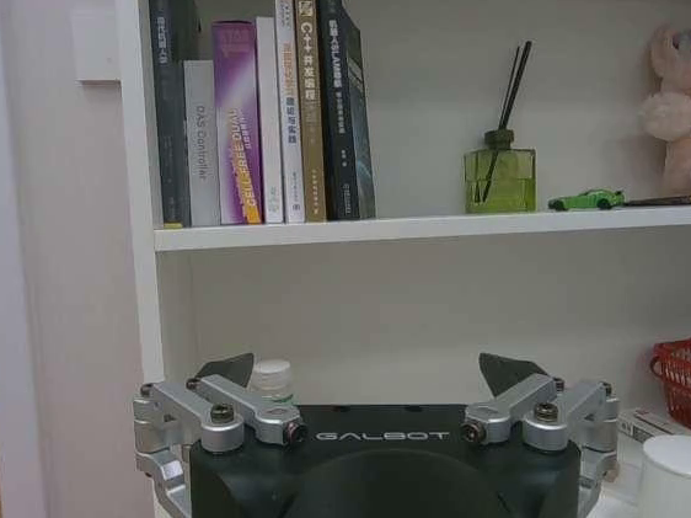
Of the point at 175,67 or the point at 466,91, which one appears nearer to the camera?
the point at 175,67

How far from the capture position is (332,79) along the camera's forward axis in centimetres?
48.3

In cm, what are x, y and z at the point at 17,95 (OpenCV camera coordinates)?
(-41.7, -20.8, 60.4)

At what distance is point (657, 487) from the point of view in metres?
0.485

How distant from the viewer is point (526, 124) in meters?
0.730

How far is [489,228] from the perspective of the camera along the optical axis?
37.9 centimetres

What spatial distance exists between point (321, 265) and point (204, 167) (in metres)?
0.249

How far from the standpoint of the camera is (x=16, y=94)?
60.3cm

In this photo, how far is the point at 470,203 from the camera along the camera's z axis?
70.4 cm

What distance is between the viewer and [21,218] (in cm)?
61.4

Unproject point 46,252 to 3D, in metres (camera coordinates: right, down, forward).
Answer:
(-0.393, -0.008, 0.628)

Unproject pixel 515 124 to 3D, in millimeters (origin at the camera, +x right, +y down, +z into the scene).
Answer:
(258, -203, 728)

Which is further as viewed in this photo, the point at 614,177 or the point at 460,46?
the point at 614,177

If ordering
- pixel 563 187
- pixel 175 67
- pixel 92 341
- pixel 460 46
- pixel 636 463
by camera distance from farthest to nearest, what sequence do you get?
1. pixel 563 187
2. pixel 460 46
3. pixel 92 341
4. pixel 636 463
5. pixel 175 67

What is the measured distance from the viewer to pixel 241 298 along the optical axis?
67.3 cm

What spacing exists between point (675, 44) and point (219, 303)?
0.779 meters

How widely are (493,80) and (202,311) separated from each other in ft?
1.767

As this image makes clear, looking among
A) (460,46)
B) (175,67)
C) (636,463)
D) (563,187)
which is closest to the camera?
(175,67)

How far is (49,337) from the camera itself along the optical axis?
2.097 feet

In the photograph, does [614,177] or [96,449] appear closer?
[96,449]

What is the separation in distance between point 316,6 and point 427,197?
0.320 meters

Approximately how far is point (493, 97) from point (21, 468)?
83.5cm

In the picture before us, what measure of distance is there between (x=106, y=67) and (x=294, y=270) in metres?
0.361
